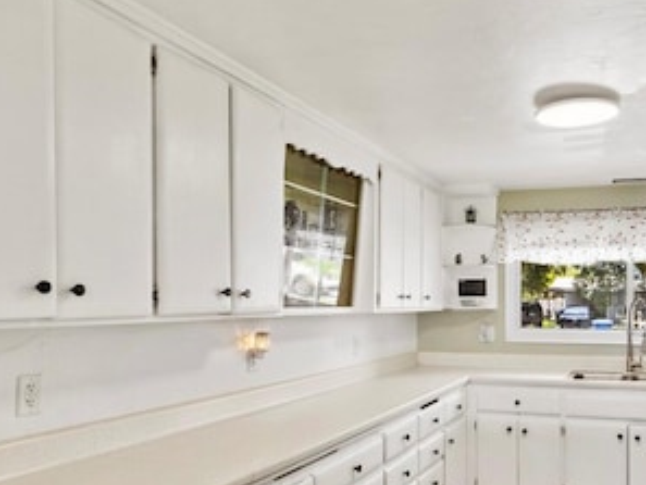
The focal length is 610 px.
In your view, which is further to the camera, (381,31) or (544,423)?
(544,423)

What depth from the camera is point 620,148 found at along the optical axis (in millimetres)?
3181

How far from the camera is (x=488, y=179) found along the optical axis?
420 centimetres

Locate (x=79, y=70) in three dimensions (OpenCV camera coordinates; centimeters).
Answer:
(-59, -43, 179)

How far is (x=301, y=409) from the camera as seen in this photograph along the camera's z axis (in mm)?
2813

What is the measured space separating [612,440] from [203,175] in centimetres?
277

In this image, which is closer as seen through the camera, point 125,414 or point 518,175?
point 125,414

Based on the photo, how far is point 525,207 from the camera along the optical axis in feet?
14.5

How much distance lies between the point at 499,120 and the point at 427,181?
55.1 inches

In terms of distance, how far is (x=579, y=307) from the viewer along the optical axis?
4.23m

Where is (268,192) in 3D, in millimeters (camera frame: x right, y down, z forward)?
(-184, -187, 2518)

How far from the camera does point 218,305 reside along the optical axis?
2.22 metres

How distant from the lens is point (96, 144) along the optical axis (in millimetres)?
1824

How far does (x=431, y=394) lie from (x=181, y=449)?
1.55m

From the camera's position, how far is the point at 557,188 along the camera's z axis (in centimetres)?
431

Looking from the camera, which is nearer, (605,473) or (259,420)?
(259,420)

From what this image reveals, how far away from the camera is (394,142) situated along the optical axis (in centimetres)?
337

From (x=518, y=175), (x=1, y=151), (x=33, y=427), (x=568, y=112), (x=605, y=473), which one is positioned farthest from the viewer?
(x=518, y=175)

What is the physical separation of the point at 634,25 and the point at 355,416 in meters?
1.84

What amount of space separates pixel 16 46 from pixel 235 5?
1.97 feet

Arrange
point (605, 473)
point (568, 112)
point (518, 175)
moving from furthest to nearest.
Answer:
point (518, 175)
point (605, 473)
point (568, 112)

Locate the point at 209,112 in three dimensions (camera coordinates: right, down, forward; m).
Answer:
(-0.35, -0.43, 2.26)

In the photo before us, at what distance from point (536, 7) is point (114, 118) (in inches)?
48.4
